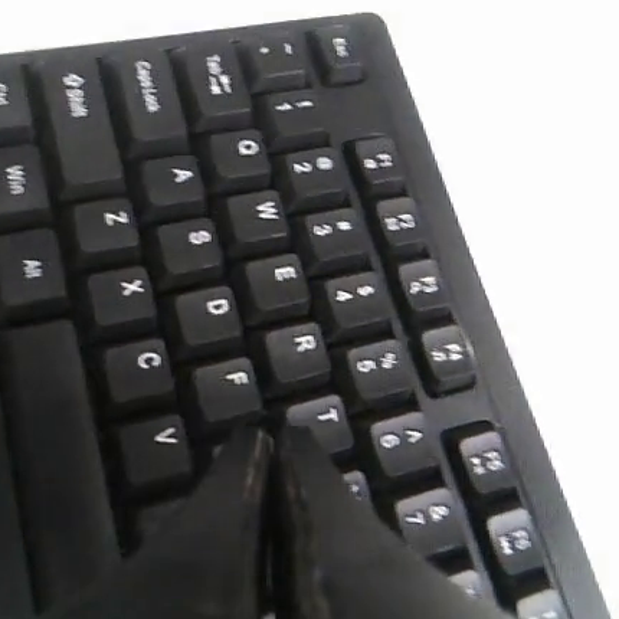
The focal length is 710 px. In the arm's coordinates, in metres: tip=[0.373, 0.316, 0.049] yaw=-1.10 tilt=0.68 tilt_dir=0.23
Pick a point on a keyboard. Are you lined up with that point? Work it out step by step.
Keyboard: at (172, 241)
Where the gripper would land if lowered vertically: (230, 520)
Error right in the image ≈ -0.017 m
Error up in the image ≈ 0.067 m
Image right, in the arm's axes = (cos(yaw), sin(yaw)) = (cos(-1.10), sin(-1.10)) = (0.454, -0.891)
Image up, in the arm's axes = (-sin(yaw), cos(yaw)) = (0.891, 0.454)
Move = error right * image right + error up * image up = -0.017 * (0.454, -0.891) + 0.067 * (0.891, 0.454) = (0.052, 0.046) m
New position = tip + move = (0.373, 0.316) + (0.052, 0.046) = (0.425, 0.362) m
Length of the move = sqrt(0.052^2 + 0.046^2) = 0.069 m
Lined up (within 0.02 m)? 0.069 >= 0.02, so no
